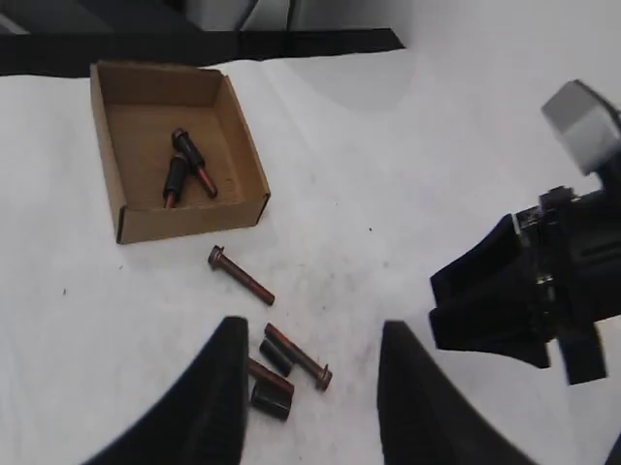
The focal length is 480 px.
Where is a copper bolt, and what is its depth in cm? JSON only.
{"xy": [257, 370], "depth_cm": 34.8}
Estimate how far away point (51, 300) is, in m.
0.331
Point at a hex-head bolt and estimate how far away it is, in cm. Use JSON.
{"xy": [181, 142], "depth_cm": 45.8}
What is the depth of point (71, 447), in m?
0.288
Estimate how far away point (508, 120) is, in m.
0.654
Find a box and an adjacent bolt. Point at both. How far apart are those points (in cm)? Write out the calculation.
Box: at (141, 101), depth ≈ 48.5 cm
Adjacent bolt: at (218, 261), depth ≈ 38.9 cm
Difference in the image plane ≈ 17.9 cm
Depth difference = 48.5 - 38.9 = 9.6 cm
Total distance = sqrt(difference in the image plane^2 + depth difference^2) = sqrt(17.9^2 + 9.6^2) = 20.3 cm
